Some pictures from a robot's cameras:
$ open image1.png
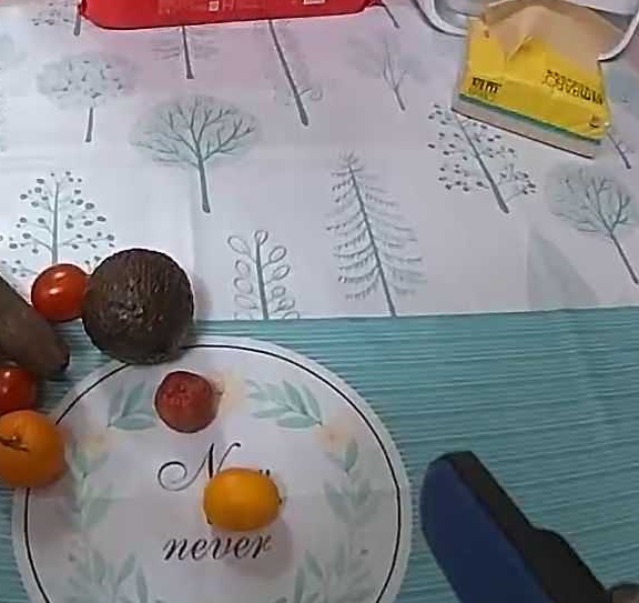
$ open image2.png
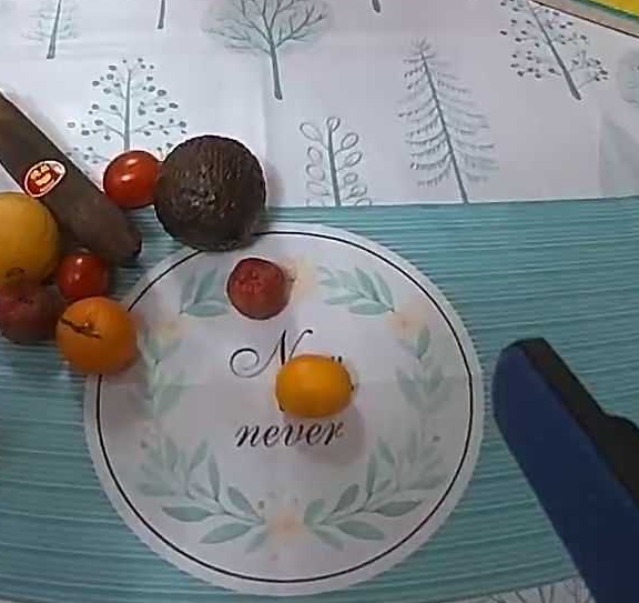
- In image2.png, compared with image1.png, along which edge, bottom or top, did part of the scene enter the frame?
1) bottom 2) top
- 1
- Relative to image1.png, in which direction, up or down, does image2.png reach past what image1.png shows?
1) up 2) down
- 2
